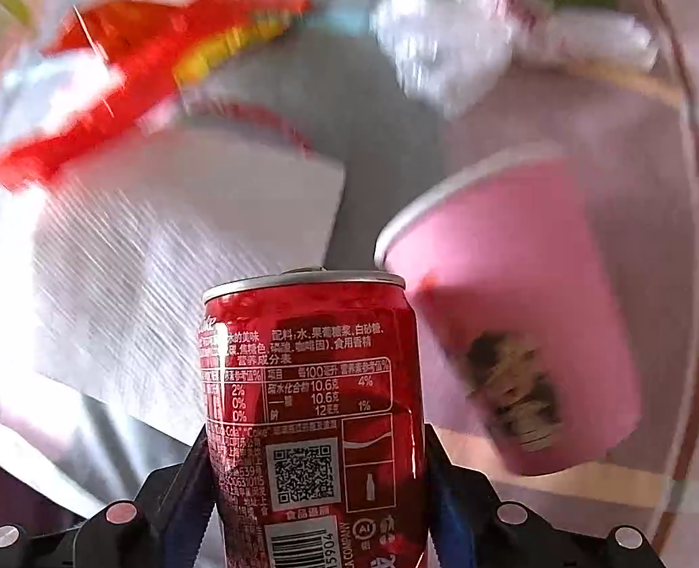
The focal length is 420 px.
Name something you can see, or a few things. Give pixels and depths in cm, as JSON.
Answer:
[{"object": "pink paper cup", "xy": [514, 315], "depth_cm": 10.3}, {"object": "red cola can", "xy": [319, 369], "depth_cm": 8.2}]

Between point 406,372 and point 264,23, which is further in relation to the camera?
point 264,23

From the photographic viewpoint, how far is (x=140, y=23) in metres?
0.20

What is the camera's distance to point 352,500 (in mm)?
78

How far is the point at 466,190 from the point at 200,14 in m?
0.22

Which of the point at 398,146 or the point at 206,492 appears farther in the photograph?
the point at 398,146

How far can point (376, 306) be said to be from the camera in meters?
0.09

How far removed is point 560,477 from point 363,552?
0.343 ft

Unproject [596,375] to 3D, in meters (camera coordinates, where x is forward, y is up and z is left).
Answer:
(0.095, -0.022, -0.067)

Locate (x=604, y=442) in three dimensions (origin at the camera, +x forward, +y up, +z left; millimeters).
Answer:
(95, -42, -73)

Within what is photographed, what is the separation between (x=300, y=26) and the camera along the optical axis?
0.21 meters

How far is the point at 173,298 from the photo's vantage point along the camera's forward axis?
15.2 centimetres

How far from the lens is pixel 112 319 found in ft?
0.52

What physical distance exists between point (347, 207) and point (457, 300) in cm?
8.1

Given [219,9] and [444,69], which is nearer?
[444,69]

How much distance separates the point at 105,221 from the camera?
0.498 ft

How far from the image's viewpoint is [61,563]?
52mm
